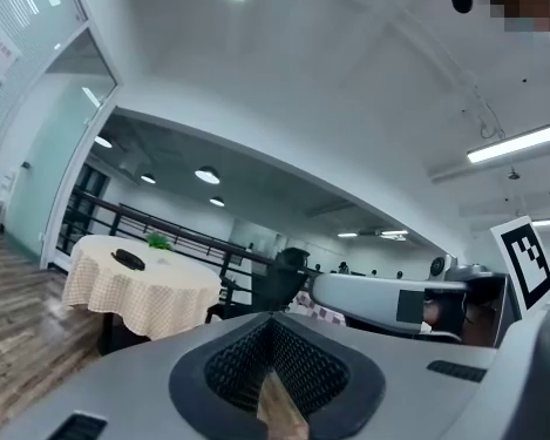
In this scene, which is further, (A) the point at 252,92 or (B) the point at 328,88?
(B) the point at 328,88

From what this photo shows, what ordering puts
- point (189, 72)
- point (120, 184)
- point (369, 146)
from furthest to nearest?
point (120, 184)
point (369, 146)
point (189, 72)

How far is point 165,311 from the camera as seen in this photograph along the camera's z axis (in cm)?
70.0

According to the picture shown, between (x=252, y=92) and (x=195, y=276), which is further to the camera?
(x=252, y=92)

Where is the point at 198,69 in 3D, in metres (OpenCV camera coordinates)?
(-1.045, -2.108, 1.922)

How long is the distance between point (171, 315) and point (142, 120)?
94.41 inches

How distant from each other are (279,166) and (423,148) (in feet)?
9.467

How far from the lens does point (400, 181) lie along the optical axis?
2.657m

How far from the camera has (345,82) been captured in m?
2.181

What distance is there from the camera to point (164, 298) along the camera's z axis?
0.705m

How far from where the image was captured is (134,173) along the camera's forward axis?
4.357 m

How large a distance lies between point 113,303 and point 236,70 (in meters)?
2.898

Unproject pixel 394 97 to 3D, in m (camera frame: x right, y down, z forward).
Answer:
(1.829, -1.867, 2.109)

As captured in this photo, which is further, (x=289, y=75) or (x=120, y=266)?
(x=289, y=75)

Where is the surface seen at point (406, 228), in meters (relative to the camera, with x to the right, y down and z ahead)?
(2.239, 0.131, 2.634)

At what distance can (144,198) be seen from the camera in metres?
6.030

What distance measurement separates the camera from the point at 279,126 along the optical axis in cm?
213.1

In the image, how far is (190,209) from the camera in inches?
257.17

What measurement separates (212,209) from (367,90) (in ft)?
20.285

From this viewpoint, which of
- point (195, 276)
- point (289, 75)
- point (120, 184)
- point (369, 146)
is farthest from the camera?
point (120, 184)

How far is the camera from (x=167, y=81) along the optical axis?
5.887ft

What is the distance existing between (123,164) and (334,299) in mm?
5885

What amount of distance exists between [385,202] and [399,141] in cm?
129.9
